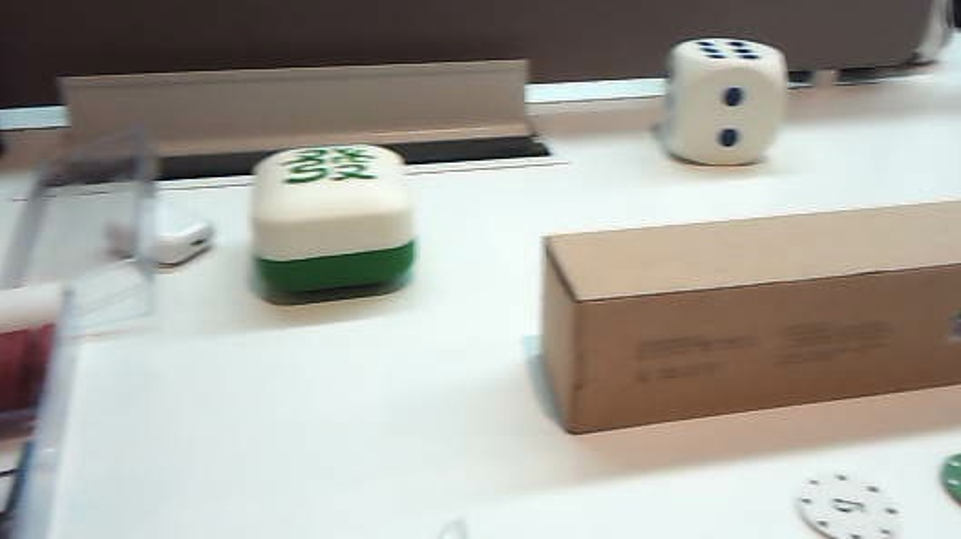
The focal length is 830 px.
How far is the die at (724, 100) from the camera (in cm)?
66.9
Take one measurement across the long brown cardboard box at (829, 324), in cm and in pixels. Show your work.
Actual size ≈ 8.7 cm
Edge pixels: (820, 214), (835, 396)
Apparent size = √((835 - 820)² + (396 - 214)²) = 183 px
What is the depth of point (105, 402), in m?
0.376
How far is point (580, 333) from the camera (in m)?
0.339
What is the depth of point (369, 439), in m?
0.356
